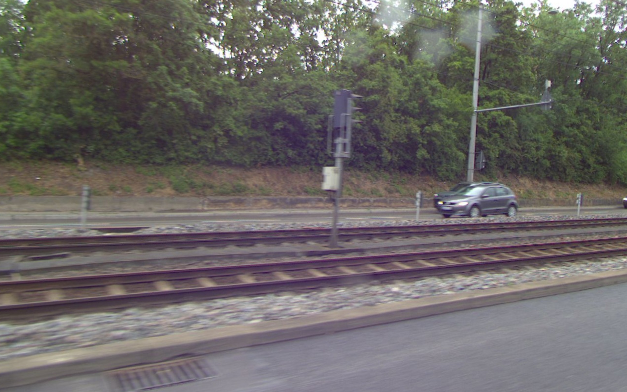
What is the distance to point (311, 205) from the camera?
24043mm

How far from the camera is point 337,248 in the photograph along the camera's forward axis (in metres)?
10.2

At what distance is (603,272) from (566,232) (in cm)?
735

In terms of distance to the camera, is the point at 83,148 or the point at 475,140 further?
the point at 475,140

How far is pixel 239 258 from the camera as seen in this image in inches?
357

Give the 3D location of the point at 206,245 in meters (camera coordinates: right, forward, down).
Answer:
(-2.21, 10.06, 0.99)

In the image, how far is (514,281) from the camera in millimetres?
7001

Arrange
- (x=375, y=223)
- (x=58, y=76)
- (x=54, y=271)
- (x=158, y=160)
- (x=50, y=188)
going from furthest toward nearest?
(x=158, y=160) > (x=58, y=76) > (x=50, y=188) > (x=375, y=223) > (x=54, y=271)

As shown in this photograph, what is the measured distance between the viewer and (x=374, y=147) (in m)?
27.6

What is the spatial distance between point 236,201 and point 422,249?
41.6ft

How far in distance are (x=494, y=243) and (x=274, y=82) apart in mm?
14152

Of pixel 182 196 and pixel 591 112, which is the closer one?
pixel 182 196

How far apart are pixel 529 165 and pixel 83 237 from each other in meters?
33.3

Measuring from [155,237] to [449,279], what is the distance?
6995 mm

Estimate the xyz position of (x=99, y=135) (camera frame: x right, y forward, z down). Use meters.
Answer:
(-9.54, 21.56, -2.57)

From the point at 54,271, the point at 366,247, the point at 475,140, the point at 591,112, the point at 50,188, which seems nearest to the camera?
the point at 54,271

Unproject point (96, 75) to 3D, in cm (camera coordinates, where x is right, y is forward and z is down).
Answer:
(-914, 2036, -487)

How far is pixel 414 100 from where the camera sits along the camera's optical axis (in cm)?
2854

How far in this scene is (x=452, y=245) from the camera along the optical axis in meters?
11.8

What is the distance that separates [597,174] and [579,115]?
5.70 m

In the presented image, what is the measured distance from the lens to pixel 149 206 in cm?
2041

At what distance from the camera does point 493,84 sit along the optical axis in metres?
36.1
